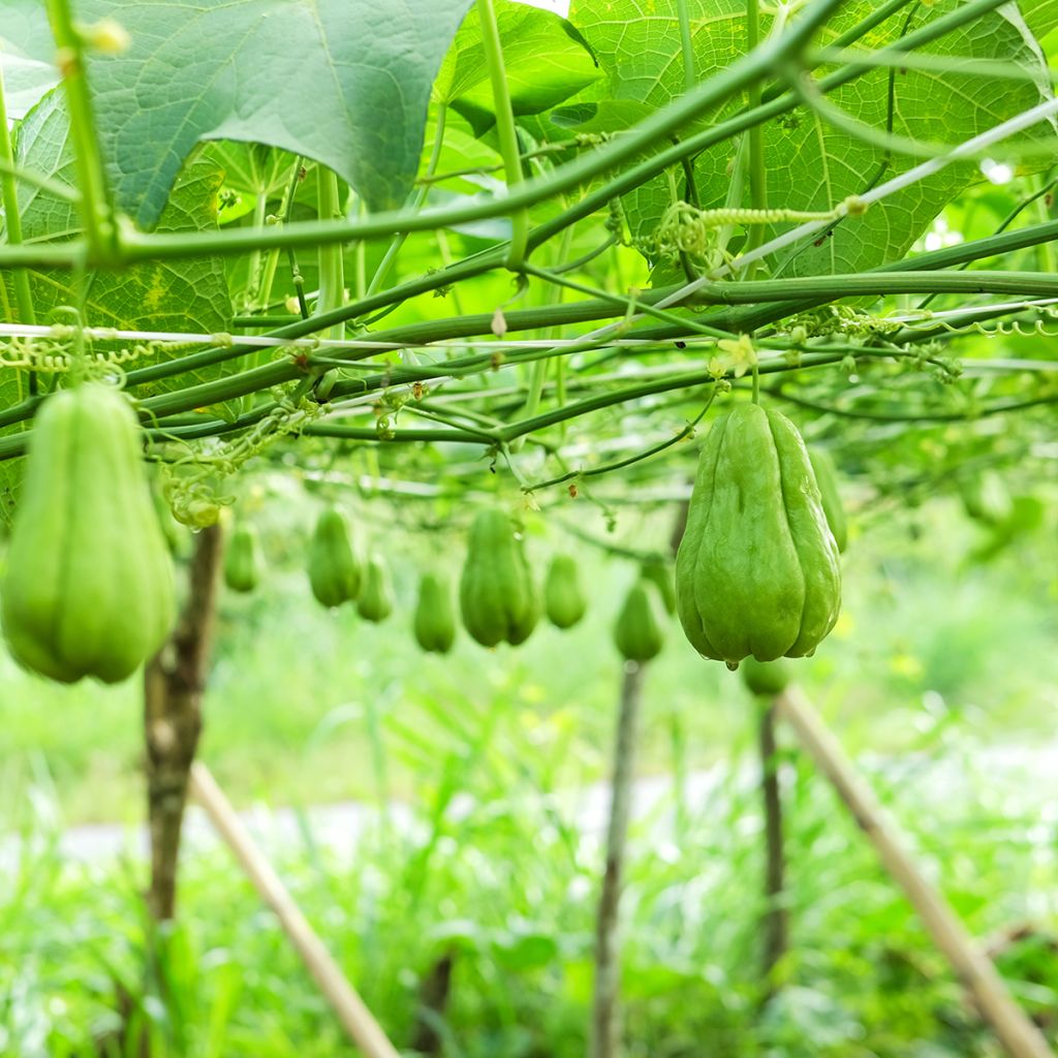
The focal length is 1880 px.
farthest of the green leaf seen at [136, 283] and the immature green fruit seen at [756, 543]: the green leaf
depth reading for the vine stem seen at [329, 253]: 110.6 cm
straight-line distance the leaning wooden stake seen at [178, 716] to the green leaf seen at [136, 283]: 129.7 cm
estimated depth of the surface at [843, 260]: 119.6 cm
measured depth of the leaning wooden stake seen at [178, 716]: 240.2 cm
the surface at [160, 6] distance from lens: 102.2 cm
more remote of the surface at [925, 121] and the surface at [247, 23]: the surface at [925, 121]
